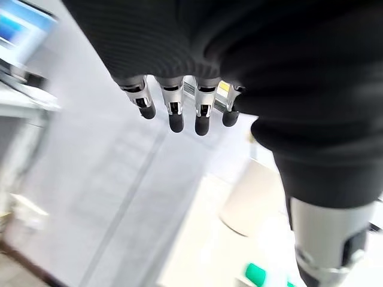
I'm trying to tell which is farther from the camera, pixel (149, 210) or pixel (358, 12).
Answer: pixel (149, 210)
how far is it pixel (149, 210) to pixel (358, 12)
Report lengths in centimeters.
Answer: 69.3
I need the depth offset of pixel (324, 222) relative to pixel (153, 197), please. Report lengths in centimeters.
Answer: -59.0
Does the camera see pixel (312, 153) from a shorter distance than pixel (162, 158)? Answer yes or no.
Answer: Yes.
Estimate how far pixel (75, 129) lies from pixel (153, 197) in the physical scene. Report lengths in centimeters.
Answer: 37.2
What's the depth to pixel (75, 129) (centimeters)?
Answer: 67.1
